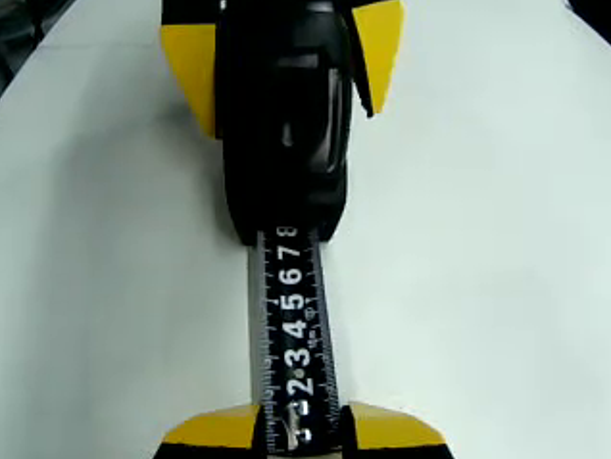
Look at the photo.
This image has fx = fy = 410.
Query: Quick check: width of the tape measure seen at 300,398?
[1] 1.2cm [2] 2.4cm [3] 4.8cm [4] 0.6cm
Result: [2]
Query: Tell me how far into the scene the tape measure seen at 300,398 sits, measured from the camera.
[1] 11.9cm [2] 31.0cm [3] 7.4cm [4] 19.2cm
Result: [1]
